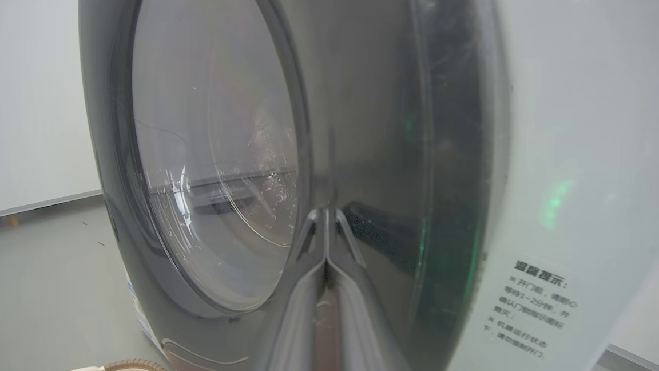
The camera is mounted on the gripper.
> What depth does the camera see point (97, 332) at? Use centimeters. A rough figure will do.
~55 cm
> I'd like to know which is nearer the camera: point (40, 60) or point (52, 209).
point (40, 60)
> What's the length of the vector from point (74, 174) to point (55, 195)? Use centimeters. A rough figure will do.
~8 cm
> What's the camera's distance to point (55, 195)? Use centimeters. A rough figure will do.
~81 cm
> Does point (25, 198) appear deeper in the image than point (10, 304)? (yes/no)
yes
> Estimate how far from the lens point (74, 174) is. Use centimeters. A rough figure will do.
~83 cm
> How far apart, point to point, are point (10, 304) and point (25, 198)? Use centimeters. A rough figure will do.
~34 cm
> how far point (40, 60) from point (52, 209)
Use centimeters. A rough figure will do.
~57 cm
